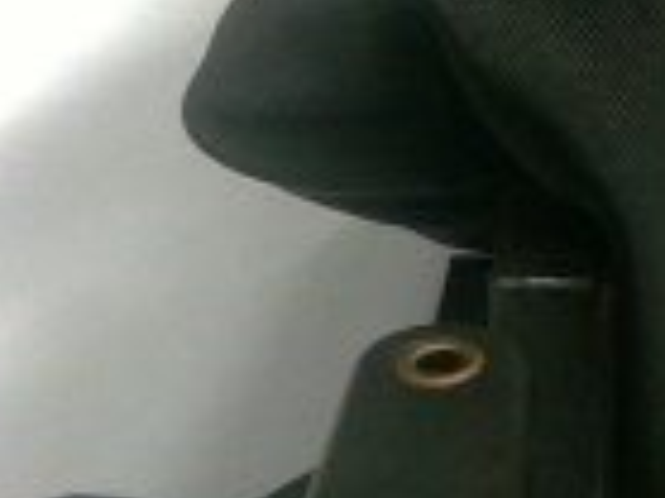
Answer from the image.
What is the distance between the camera and point [141, 69] in cm? Just the number.
18.8

Please tell me the depth of point [389, 126] as seen from the camera. I need it in cm. Just the number.
10.2

Point [217, 418] or point [241, 69]: which one is nearer the camera?
point [241, 69]

Point [270, 160] or point [121, 7], which one's closer?
point [270, 160]

